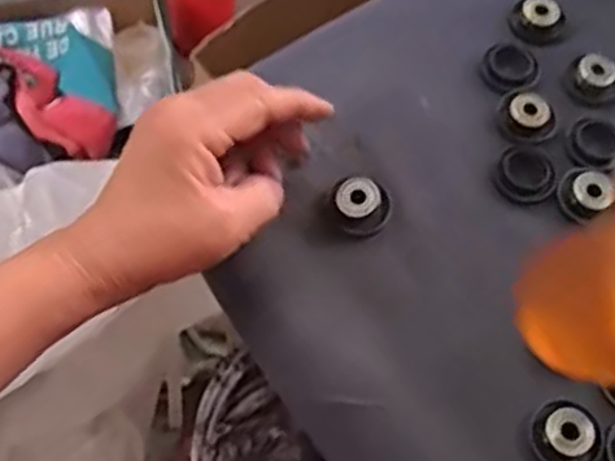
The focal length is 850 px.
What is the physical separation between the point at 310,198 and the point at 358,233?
0.113 ft

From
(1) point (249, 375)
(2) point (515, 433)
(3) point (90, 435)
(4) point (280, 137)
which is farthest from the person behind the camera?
(3) point (90, 435)

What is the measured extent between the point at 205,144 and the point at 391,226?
0.107 meters

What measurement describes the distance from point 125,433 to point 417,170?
1.150ft

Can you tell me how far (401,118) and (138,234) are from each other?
17.1 cm

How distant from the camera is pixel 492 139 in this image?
17.96 inches

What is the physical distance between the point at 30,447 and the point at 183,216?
37.9 cm

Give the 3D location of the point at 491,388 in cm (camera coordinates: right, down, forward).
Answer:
(8.5, 7.4, 39.1)

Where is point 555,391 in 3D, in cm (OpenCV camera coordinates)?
(11.5, 7.5, 38.9)

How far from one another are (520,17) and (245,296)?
236mm

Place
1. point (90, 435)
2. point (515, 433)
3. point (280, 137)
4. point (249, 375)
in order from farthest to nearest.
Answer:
point (90, 435), point (249, 375), point (280, 137), point (515, 433)

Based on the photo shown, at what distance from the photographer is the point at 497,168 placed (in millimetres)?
443

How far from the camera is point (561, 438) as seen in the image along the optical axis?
37.6cm

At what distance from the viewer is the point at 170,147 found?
1.195 ft

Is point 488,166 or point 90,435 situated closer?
point 488,166

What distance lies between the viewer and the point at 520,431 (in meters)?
0.384

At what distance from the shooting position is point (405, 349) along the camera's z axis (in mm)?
397

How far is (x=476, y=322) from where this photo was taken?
1.310 ft

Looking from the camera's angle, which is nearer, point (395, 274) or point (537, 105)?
point (395, 274)

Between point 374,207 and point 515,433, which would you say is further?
point 374,207

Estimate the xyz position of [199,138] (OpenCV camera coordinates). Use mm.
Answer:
(-47, -40, 373)

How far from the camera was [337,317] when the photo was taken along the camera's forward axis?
0.405 meters

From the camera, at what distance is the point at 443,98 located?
18.72 inches
